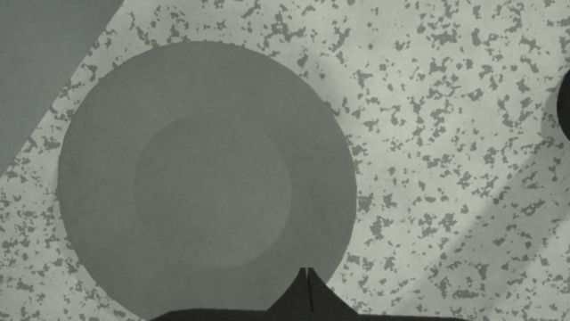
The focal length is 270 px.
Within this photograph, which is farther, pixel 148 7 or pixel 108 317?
pixel 108 317

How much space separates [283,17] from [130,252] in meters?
0.230

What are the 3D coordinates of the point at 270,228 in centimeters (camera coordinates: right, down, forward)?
(-1.2, 5.8, 22.6)

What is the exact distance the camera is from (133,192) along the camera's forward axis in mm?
226

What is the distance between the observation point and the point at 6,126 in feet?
3.941

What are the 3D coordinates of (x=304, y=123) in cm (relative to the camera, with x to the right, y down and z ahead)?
(1.5, -2.8, 20.3)

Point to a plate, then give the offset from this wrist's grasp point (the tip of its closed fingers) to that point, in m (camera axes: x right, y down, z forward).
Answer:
(205,180), offset (-0.077, -0.038, 0.095)

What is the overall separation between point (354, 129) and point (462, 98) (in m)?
0.087

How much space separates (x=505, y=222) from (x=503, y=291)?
6.2 centimetres

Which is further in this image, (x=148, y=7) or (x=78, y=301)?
(x=78, y=301)

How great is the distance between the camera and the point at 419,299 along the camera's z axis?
23.4 centimetres

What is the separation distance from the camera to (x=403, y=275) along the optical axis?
0.232 meters

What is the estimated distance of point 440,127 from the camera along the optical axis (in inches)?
8.45

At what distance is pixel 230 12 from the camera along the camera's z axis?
0.209 metres

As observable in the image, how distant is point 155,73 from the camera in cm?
20.0

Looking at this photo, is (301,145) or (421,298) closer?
(301,145)

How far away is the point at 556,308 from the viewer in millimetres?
231

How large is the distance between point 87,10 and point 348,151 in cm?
142.1
